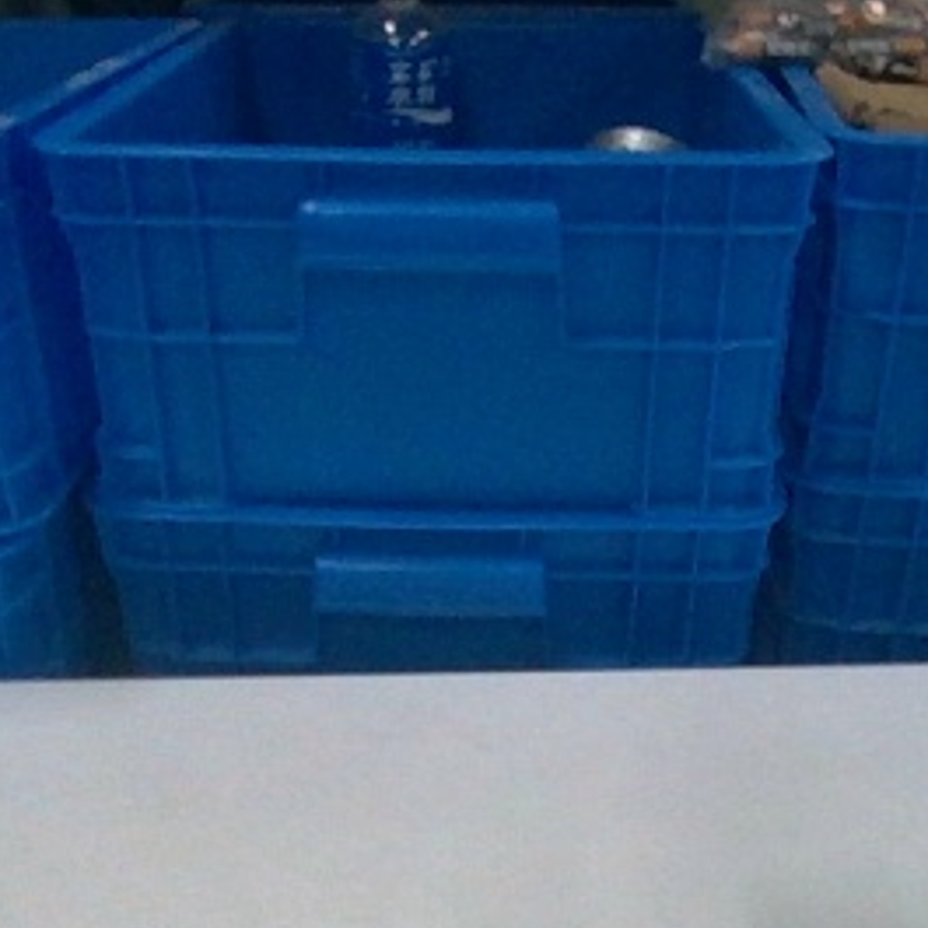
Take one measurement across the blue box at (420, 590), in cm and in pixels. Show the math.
Actual size ≈ 29.0 cm
Edge pixels: (119, 586), (749, 596)
Size in the image = √((749 − 119)² + (596 − 586)²) = 630 px
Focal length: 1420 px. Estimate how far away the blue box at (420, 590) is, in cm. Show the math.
Depth = focal length × actual size / size in the image = 1420 × 29.0 / 630 = 65.4 cm
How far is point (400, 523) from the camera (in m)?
0.625
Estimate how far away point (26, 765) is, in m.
0.551
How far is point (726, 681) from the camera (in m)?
0.609
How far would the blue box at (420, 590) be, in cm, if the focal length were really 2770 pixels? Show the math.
Depth = focal length × actual size / size in the image = 2770 × 29.0 / 630 = 127.5 cm
